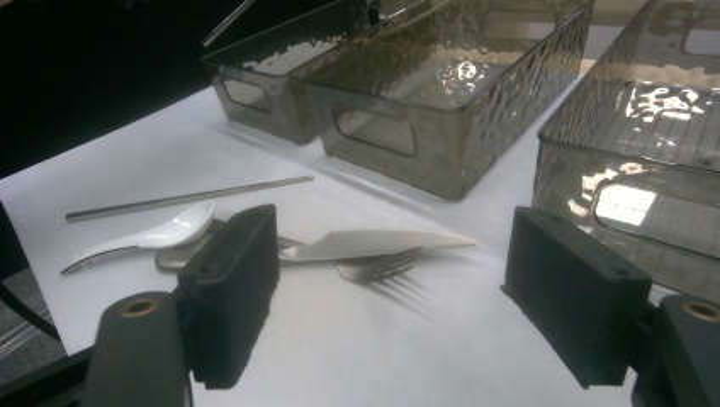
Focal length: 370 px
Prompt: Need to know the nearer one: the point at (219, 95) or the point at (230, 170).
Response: the point at (230, 170)

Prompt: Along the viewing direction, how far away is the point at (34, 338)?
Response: Roughly 112.8 cm.

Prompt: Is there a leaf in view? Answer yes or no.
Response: No

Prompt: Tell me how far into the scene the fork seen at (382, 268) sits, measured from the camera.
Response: Somewhere near 24.2 cm.

